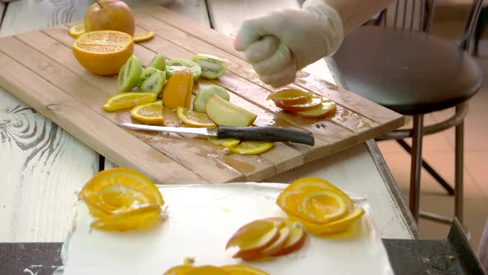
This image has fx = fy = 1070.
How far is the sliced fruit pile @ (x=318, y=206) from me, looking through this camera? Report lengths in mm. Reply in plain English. From the lens, the sliced fruit pile @ (x=318, y=206) is about 947 mm away.
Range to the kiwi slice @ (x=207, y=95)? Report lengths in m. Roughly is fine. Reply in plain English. In this image, the depth of the kiwi slice @ (x=207, y=95) is roughly 1.29 m.
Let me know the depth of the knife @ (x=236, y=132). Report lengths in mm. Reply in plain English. In camera coordinates, the knife @ (x=236, y=132) has a depth of 1205 mm.
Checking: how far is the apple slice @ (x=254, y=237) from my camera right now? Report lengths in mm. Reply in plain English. The camera is separated from the apple slice @ (x=254, y=237) by 906 mm.
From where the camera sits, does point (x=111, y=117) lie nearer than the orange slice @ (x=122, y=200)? Nope.
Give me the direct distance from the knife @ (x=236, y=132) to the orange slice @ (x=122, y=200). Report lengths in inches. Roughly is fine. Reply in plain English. The orange slice @ (x=122, y=200) lies at a distance from the knife @ (x=236, y=132) of about 11 in.
